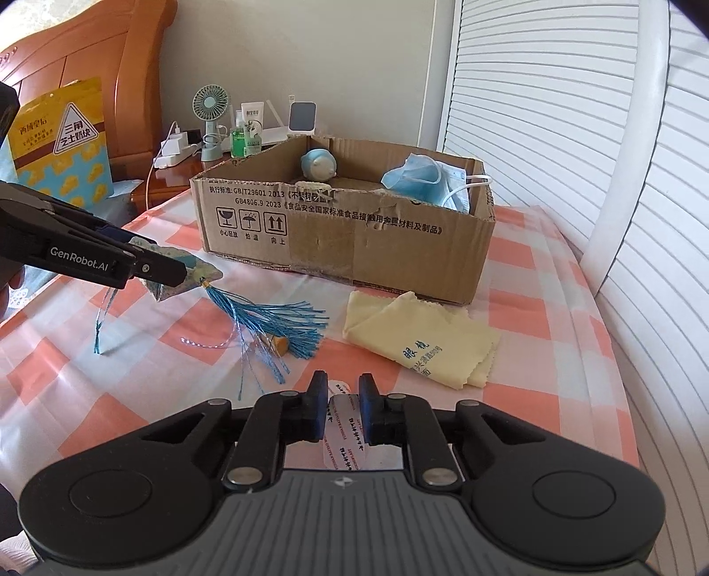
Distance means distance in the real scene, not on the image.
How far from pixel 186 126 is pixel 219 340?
0.990 metres

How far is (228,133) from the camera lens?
2.592ft

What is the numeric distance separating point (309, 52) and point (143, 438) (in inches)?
41.73

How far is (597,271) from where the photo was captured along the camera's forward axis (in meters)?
0.318

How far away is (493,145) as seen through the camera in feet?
2.054

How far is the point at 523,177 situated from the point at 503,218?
8.50 inches

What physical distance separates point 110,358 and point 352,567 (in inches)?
9.19

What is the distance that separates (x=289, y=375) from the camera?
199mm

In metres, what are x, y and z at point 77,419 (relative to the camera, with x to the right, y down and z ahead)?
(-0.170, 0.075, 0.151)

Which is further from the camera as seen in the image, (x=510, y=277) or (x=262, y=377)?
(x=510, y=277)

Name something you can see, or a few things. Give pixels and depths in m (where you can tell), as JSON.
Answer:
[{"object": "white printed patch strip", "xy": [344, 437], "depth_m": 0.124}, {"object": "yellow snack bag", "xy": [58, 142]}, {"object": "folded yellow cloth", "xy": [421, 339], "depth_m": 0.217}]

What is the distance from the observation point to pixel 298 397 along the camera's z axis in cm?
9.5

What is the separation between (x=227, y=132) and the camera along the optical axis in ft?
2.584

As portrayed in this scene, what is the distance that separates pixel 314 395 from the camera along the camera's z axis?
100 millimetres

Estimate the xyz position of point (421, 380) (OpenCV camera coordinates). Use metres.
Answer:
(0.049, 0.048, 0.200)

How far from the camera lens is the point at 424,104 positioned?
2.900 ft

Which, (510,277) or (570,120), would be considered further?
(570,120)
